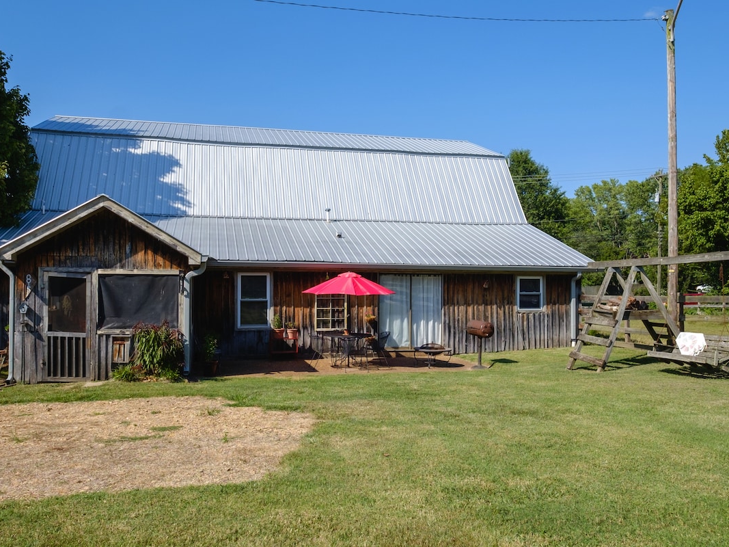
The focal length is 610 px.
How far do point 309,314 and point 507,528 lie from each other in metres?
11.0

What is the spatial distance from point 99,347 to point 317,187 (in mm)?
9706

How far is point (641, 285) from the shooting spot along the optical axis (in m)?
35.7

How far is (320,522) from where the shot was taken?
187 inches

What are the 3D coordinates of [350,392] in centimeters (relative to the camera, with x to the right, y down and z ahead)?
(-23, 203, 1041)

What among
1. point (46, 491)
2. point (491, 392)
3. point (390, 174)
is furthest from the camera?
point (390, 174)

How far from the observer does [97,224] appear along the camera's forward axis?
11686 millimetres

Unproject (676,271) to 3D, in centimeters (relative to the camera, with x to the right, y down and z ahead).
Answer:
(807, -6, 1576)

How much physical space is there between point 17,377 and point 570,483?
400 inches

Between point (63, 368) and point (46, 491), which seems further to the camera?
point (63, 368)

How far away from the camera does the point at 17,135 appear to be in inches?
662

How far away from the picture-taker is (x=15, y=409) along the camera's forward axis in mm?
8968

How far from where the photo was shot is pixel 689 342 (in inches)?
451

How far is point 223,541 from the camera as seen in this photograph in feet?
14.5

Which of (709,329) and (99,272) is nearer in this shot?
(99,272)

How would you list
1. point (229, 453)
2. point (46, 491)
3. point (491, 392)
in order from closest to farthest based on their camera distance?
point (46, 491) → point (229, 453) → point (491, 392)

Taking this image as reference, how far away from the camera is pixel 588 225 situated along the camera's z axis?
68732 mm

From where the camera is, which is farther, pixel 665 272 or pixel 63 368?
pixel 665 272

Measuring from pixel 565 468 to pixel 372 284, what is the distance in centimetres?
790

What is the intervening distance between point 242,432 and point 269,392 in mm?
2661

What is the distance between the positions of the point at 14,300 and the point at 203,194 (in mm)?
7883

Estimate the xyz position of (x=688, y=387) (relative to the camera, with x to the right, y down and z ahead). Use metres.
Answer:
(5.68, 2.00, 10.70)

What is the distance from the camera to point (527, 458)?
6374 millimetres
